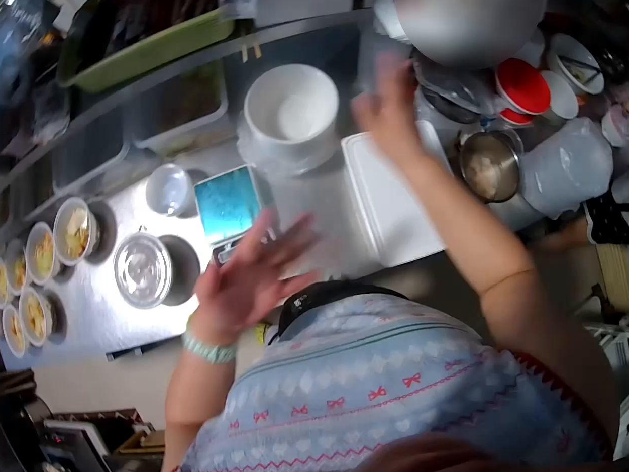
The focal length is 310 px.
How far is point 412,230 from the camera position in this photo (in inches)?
20.91

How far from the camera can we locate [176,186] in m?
0.65

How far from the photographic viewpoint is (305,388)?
0.28 metres

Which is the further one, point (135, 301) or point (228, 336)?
point (135, 301)

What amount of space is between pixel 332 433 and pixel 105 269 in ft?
2.39

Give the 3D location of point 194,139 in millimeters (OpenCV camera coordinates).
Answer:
(-290, -224, 673)

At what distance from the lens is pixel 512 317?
0.27m

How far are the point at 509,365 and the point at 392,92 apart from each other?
35.2cm

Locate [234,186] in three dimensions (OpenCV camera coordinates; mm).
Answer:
(-172, -103, 640)

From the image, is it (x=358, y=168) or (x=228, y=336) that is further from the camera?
(x=358, y=168)

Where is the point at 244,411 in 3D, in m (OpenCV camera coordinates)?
(-0.075, 0.175, 0.270)

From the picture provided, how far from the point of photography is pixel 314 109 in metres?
0.54

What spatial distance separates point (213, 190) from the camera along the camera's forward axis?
2.096 ft

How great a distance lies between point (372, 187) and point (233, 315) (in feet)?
1.13

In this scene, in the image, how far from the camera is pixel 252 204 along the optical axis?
0.64m

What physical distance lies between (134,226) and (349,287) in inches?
21.52

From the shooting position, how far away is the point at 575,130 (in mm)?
452

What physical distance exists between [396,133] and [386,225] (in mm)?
197

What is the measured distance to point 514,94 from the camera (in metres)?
0.56

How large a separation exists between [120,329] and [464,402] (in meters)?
0.80
